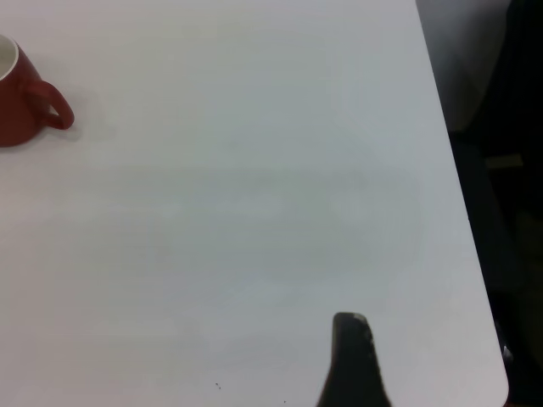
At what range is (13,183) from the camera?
517 millimetres

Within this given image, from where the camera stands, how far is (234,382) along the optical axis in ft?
1.421

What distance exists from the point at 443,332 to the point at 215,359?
0.660 ft

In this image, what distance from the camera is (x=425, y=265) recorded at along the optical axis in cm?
49.0

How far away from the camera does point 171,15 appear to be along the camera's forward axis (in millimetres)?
637

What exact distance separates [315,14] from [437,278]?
0.361m

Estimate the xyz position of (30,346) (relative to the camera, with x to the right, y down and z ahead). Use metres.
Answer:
(-0.200, 0.118, 0.441)

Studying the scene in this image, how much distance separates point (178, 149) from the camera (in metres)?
0.543

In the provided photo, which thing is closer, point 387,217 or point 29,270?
point 29,270

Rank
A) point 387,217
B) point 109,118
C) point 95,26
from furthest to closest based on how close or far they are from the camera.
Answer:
1. point 95,26
2. point 109,118
3. point 387,217

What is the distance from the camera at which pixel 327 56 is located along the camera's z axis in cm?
61.4

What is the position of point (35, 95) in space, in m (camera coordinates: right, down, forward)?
(-0.222, -0.108, 0.500)

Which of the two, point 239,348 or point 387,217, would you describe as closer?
point 239,348

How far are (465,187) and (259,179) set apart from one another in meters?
0.331

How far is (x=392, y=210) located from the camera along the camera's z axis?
1.697 feet

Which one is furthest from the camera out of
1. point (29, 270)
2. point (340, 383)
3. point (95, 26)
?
point (95, 26)

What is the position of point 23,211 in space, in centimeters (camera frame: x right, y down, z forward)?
(-23.5, 0.4, 50.3)

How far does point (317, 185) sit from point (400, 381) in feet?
0.660

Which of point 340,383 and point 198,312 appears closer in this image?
point 340,383

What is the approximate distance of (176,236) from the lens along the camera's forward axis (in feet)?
1.624

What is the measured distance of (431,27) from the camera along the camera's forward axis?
80.6 centimetres

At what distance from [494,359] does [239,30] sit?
0.453 metres

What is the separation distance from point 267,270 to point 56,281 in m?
0.191
